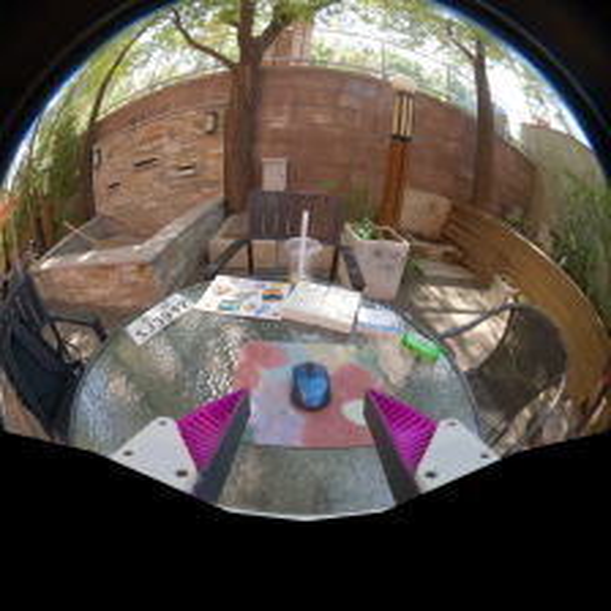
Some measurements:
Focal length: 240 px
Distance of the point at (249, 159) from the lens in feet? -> About 8.8 ft
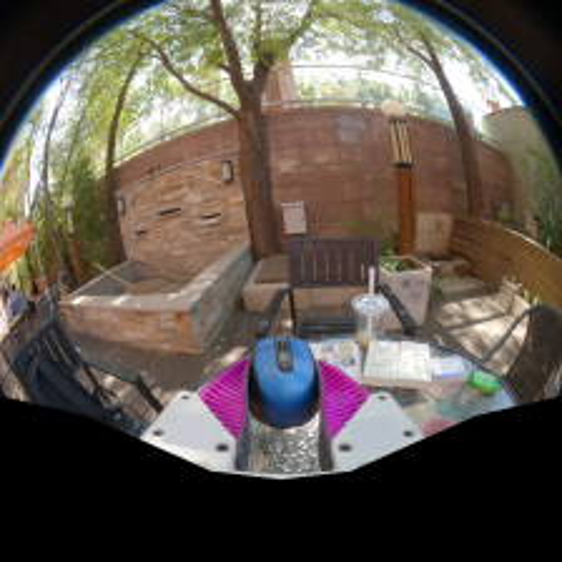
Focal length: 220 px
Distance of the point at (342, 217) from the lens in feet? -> About 10.1 ft
